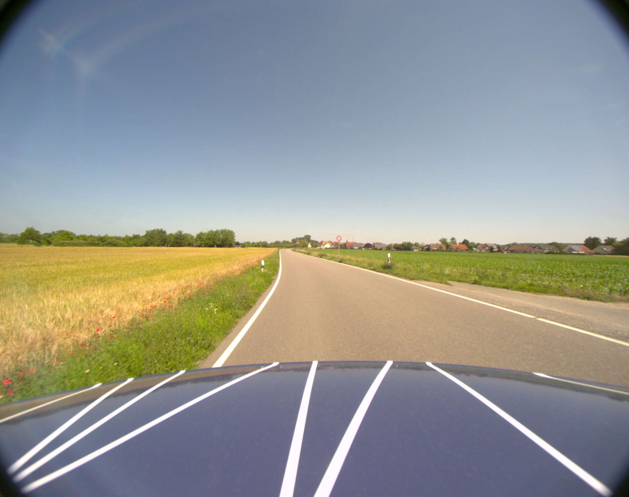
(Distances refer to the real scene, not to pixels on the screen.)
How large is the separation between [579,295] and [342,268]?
38.5ft

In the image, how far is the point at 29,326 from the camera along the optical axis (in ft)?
15.7

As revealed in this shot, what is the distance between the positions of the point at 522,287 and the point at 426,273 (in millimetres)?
6545

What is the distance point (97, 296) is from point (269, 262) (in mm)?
13080

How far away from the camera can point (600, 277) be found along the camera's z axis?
55.9ft

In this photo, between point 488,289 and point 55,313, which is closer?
point 55,313

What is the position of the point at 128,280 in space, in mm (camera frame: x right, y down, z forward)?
(-9980, 1569, 11794)

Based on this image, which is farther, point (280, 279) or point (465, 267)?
point (465, 267)

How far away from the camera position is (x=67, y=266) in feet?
56.6

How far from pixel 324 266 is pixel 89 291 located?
13691mm

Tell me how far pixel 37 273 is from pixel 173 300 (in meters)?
13.3

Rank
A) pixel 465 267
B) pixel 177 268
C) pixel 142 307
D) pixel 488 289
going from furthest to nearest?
pixel 465 267 → pixel 177 268 → pixel 488 289 → pixel 142 307

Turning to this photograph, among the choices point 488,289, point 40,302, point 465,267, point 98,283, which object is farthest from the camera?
point 465,267

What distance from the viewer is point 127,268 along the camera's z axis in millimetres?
16258

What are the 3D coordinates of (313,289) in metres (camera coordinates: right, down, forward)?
(-0.09, 1.58, 9.12)

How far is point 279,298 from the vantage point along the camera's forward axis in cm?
771

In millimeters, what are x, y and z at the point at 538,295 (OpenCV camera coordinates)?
(8456, 1679, 8367)

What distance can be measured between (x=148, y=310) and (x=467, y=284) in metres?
13.4

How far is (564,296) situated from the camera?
8.06 m

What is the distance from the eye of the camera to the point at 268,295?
821 cm

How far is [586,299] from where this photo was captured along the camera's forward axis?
739cm

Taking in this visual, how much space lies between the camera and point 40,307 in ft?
20.8

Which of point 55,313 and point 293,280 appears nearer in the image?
point 55,313
